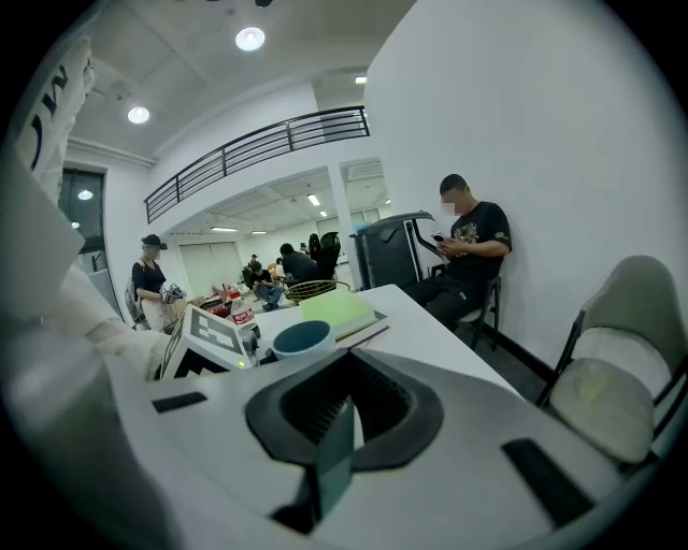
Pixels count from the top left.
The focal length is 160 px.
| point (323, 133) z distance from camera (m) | 2.66 |
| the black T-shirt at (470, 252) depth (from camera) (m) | 0.77 |
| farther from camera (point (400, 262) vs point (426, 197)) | point (426, 197) |
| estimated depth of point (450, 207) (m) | 0.91 |
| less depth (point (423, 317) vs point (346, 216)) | point (423, 317) |
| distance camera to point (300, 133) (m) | 2.62 |
